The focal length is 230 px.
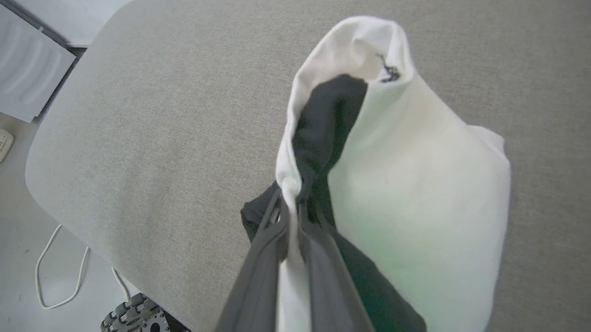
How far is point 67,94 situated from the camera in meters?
0.414

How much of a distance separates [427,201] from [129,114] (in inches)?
14.89

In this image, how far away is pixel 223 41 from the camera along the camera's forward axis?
317mm

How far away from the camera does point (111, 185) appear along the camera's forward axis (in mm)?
303

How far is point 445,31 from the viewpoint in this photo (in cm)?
22.8

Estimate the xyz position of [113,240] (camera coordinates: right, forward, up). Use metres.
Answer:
(-0.229, 0.286, -0.097)

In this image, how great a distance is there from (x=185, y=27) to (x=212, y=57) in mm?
119

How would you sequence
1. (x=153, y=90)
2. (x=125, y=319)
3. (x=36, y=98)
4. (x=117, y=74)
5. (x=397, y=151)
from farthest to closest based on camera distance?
(x=36, y=98)
(x=125, y=319)
(x=117, y=74)
(x=153, y=90)
(x=397, y=151)

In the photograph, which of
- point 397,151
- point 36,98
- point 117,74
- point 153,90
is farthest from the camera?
point 36,98

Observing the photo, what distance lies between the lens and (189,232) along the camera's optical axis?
0.242 metres

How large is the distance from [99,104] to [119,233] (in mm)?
220

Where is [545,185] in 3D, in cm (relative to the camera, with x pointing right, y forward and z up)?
(18.6, 15.9, -1.5)

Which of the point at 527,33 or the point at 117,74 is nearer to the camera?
the point at 527,33

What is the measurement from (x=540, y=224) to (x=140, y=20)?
2.102 ft

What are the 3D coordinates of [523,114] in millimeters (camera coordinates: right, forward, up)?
(189, 179, 42)

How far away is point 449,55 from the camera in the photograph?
0.705 ft

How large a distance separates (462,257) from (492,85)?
0.497ft

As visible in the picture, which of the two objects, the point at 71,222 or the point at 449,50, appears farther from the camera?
the point at 71,222

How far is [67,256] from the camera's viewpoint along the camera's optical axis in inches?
34.46

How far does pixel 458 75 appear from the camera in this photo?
20.5 centimetres

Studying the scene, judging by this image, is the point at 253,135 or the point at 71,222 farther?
the point at 71,222

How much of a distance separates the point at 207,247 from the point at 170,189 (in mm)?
84

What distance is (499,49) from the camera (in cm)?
20.5
